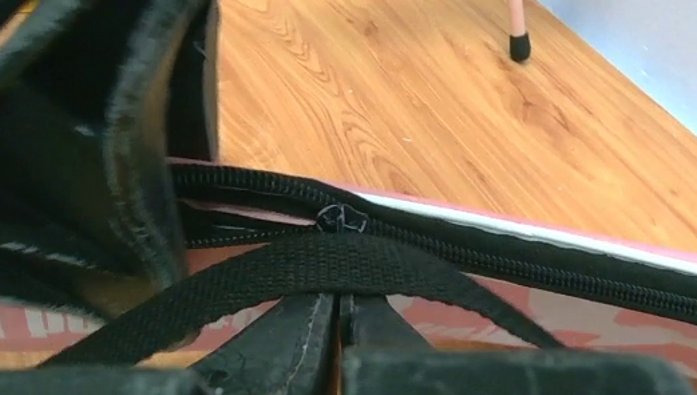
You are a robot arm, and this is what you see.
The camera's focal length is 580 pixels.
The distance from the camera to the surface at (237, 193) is 13.3 cm.
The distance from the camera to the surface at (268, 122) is 41.8 cm.
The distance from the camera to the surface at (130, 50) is 8.6 cm.
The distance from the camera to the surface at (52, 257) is 11.8 cm.
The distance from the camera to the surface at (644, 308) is 13.5 cm.
